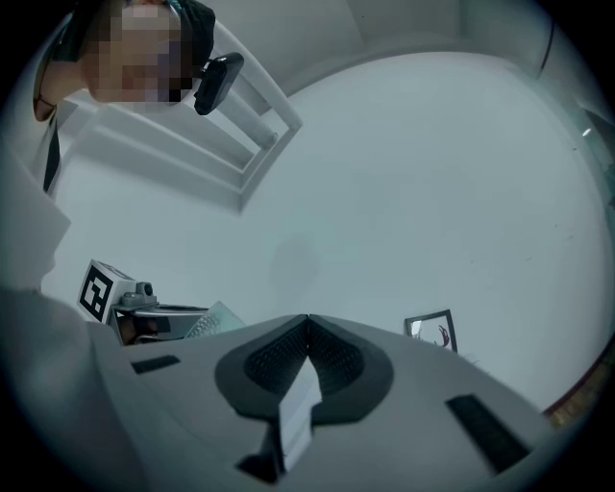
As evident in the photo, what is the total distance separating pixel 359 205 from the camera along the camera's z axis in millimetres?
500

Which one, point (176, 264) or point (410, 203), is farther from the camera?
point (176, 264)

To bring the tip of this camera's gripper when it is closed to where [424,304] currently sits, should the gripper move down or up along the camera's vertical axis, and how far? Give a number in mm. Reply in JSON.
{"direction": "down", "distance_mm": 129}

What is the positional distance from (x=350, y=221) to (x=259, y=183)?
58.8 cm

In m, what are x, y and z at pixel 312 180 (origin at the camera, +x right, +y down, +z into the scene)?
(0.018, -0.281, 0.618)

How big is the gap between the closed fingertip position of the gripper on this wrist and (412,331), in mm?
434

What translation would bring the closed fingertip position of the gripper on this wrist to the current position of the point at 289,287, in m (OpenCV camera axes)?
(-0.070, 0.128, 0.462)

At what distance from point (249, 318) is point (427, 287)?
74.6 centimetres

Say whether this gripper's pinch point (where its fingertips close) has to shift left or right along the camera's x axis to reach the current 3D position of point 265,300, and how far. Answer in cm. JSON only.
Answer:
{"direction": "left", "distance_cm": 18.6}

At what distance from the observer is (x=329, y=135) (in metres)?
0.629

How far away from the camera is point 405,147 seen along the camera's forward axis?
0.449 m

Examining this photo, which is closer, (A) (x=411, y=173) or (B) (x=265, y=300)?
(A) (x=411, y=173)

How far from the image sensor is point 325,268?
51.6cm

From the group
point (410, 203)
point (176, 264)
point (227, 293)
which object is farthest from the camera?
point (227, 293)

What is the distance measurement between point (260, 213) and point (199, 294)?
481 millimetres

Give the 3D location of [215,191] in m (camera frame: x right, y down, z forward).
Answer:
(-0.533, -0.295, 0.726)

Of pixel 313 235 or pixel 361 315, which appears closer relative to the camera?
pixel 361 315

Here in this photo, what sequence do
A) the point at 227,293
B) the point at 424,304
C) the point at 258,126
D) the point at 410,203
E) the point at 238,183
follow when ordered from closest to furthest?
1. the point at 424,304
2. the point at 410,203
3. the point at 227,293
4. the point at 258,126
5. the point at 238,183

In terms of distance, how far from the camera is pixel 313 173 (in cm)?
62.3

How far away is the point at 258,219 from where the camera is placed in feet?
2.394

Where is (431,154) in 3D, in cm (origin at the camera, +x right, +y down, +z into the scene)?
(46.2, -33.4, 39.6)

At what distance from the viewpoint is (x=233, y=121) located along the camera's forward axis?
62.5 cm

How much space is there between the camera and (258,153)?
876 mm

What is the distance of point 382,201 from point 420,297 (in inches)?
13.19

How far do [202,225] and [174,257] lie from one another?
208 millimetres

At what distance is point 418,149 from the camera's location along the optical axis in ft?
1.384

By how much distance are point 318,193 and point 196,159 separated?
2.457 feet
